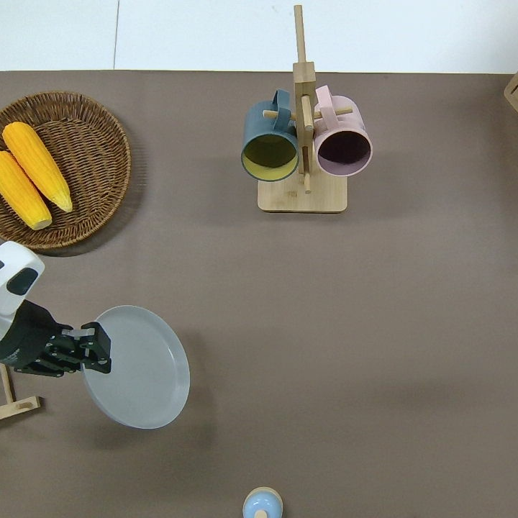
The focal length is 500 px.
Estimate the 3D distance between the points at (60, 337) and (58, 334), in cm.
0.5
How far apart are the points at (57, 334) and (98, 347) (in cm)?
5.1
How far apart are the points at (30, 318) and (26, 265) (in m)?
0.066
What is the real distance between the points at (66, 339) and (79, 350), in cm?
4.6
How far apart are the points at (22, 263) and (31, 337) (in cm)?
8.6
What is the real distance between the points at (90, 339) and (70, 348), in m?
0.034
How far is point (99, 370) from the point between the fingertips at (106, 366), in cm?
1.0
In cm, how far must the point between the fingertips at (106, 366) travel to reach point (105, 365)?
2.0
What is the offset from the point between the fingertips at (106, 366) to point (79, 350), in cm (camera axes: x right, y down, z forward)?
-0.8, -3.3, -6.1
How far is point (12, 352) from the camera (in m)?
0.550
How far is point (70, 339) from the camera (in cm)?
60.0
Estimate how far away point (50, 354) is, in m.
0.600
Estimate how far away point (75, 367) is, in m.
0.656
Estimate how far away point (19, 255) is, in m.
0.542
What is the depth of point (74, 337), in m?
0.606
